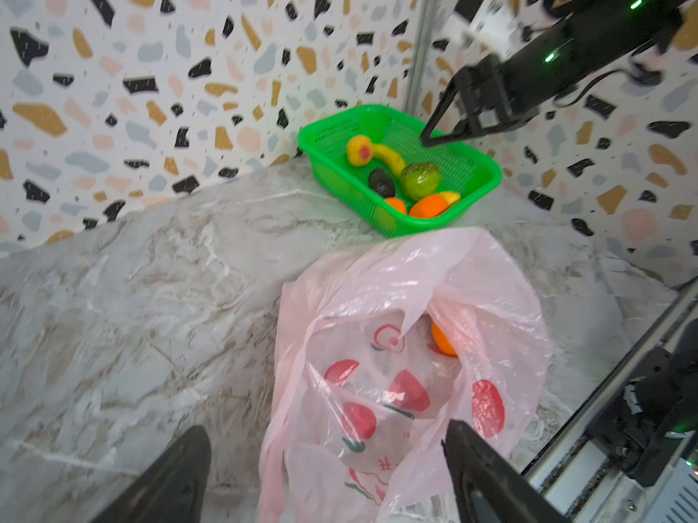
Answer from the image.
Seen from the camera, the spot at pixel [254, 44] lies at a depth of 23.1 in.
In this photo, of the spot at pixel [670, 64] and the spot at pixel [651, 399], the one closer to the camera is the spot at pixel [651, 399].
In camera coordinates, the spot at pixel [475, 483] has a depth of 2.9 in.
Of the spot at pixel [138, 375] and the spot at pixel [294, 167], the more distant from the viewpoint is the spot at pixel [294, 167].
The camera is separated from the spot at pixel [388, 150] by 28.3 in.
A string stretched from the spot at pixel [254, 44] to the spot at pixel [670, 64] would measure 27.7 in.
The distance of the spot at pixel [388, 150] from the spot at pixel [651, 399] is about 23.5 in.
